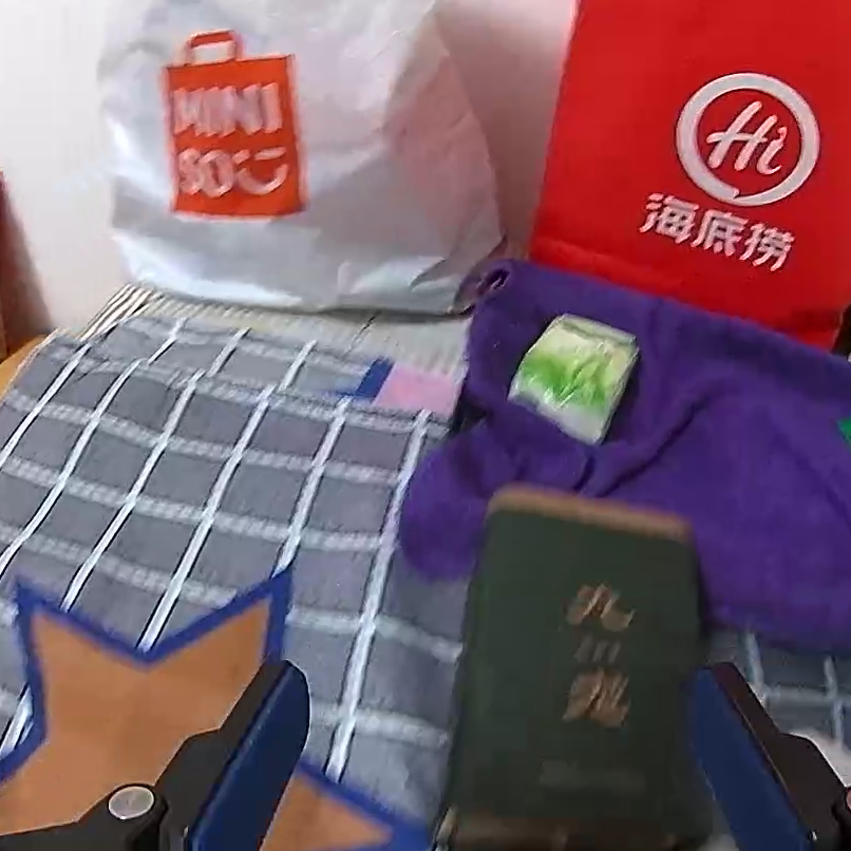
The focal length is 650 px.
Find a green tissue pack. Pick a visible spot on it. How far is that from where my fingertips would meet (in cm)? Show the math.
Where the fingertips would meet: pixel (498, 673), depth ~ 13.1 cm
Green tissue pack: pixel (577, 375), depth ~ 33.0 cm
Forward = object depth - fingertip depth = 33.0 - 13.1 = 19.9 cm
Right of the fingertips ~ 4.0 cm
Down from the fingertips ~ -10.1 cm
Distance = sqrt(forward**2 + right**2 + down**2) = sqrt(19.9**2 + 4.0**2 + (-10.1)**2) = 22.7 cm
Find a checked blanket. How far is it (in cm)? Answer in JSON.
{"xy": [142, 489], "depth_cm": 27.6}
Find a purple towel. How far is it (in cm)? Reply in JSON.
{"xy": [733, 447], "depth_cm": 36.2}
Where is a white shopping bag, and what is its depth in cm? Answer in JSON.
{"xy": [289, 88], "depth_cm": 24.7}
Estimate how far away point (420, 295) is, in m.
0.373
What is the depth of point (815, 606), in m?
0.260
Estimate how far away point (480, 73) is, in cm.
39.9
